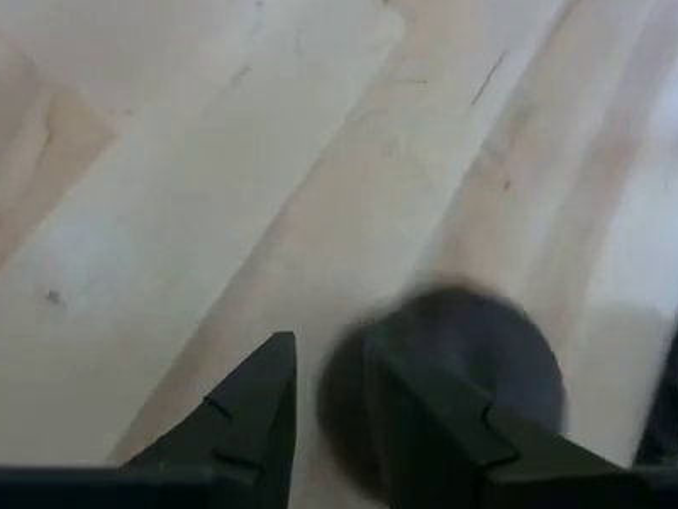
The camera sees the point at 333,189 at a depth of 0.15 m.
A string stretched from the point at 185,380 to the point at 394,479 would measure 0.06 m.
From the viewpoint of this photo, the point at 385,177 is 0.16 m away.
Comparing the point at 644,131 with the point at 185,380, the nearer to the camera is the point at 185,380.
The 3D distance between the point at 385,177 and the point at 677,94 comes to 0.18 m.
